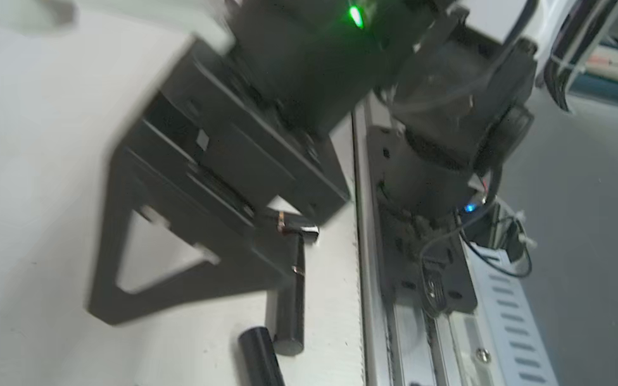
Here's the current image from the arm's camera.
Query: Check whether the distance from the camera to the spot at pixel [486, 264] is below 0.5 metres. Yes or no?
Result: yes
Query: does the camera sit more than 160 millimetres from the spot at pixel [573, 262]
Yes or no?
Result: yes
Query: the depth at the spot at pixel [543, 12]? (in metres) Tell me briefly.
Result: Looking through the camera, the spot at pixel [543, 12] is about 0.260 metres away.
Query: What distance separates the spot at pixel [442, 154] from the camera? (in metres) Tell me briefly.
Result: The spot at pixel [442, 154] is at a depth of 0.309 metres.
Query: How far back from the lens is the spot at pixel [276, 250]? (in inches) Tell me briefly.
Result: From where the picture was taken, the spot at pixel [276, 250] is about 5.2 inches away.
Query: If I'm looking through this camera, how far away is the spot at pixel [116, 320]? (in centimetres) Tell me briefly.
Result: From the viewpoint of this photo, the spot at pixel [116, 320] is 14.8 centimetres away.
